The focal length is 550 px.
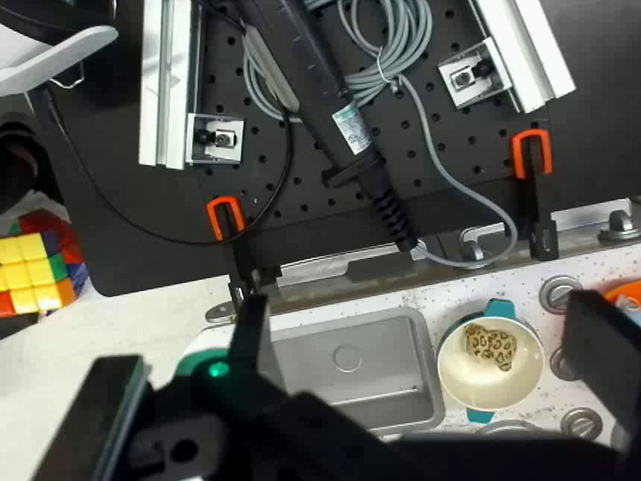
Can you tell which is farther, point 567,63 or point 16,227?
point 16,227

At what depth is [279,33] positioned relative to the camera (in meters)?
0.426

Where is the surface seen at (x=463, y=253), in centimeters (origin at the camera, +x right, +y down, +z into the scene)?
(20.9, 2.0, 79.3)

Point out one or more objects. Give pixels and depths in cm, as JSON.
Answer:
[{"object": "cream pot", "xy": [484, 386], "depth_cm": 65.8}, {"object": "toy", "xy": [490, 347], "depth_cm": 64.6}, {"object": "grey sink", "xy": [329, 353], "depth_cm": 83.2}]

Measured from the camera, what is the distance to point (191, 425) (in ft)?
0.320

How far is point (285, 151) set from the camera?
509 millimetres

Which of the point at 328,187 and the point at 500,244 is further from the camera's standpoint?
the point at 500,244

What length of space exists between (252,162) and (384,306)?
30.5 centimetres

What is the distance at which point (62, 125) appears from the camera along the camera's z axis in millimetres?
538

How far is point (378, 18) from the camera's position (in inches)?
18.52

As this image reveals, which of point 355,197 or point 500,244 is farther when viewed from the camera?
point 500,244

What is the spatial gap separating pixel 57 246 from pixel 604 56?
4.284 feet

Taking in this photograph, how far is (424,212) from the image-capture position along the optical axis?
20.62 inches

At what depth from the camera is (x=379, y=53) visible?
0.471 metres

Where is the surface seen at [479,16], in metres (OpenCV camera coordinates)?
(0.130, -0.183, 0.450)

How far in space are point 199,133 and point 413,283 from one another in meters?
0.366

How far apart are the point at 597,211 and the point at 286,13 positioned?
1.900 feet

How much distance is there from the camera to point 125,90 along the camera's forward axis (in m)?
0.519
